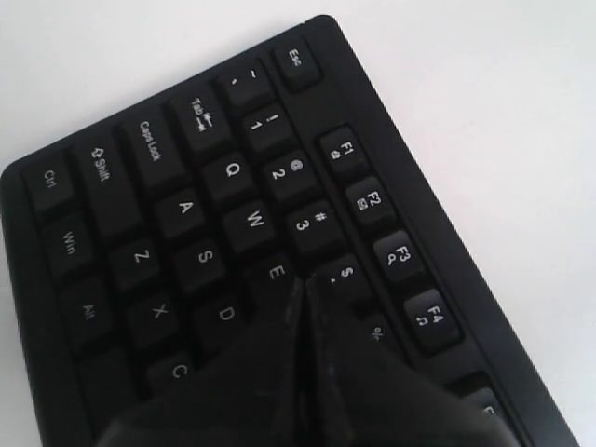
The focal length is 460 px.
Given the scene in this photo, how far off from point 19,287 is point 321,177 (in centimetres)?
11.0

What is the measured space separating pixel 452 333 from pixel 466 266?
0.021 meters

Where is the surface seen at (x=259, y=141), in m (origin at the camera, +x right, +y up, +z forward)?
(-0.013, 0.022, 0.157)

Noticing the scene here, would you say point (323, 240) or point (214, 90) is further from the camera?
point (214, 90)

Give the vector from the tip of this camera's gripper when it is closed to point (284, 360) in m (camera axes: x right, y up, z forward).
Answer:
(-0.004, 0.008, -0.045)

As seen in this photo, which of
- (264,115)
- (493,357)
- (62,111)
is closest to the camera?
(493,357)

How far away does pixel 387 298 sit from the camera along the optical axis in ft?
0.458

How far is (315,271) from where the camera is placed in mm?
142

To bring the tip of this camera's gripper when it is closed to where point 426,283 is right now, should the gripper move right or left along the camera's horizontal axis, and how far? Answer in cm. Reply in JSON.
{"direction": "right", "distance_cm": 3.7}

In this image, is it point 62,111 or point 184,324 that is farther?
point 62,111

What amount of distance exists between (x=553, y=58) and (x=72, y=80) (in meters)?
0.191

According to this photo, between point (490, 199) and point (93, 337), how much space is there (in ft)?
0.460

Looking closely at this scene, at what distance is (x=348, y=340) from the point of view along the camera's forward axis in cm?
8.2

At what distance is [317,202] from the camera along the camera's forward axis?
149 millimetres

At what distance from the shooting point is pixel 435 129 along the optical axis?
17.1 centimetres

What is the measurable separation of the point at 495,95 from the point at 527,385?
0.331 ft

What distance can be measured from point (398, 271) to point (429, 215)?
0.021m

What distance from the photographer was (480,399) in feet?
0.419

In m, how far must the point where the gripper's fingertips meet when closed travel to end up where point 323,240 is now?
0.034

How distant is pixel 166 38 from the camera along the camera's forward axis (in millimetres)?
194

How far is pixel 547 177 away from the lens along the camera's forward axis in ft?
0.531

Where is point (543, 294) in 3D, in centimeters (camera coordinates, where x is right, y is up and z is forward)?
(8.0, -2.9, 15.1)

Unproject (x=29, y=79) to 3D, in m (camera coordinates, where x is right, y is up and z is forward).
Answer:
(-0.114, 0.053, 0.197)

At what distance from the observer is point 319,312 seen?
9.4 cm

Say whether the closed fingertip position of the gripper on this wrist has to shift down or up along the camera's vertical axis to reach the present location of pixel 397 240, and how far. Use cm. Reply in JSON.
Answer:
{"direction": "up", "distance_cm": 2.3}

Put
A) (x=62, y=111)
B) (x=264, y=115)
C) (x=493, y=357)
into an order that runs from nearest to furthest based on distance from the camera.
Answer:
(x=493, y=357), (x=264, y=115), (x=62, y=111)

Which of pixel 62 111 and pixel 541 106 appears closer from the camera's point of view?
pixel 541 106
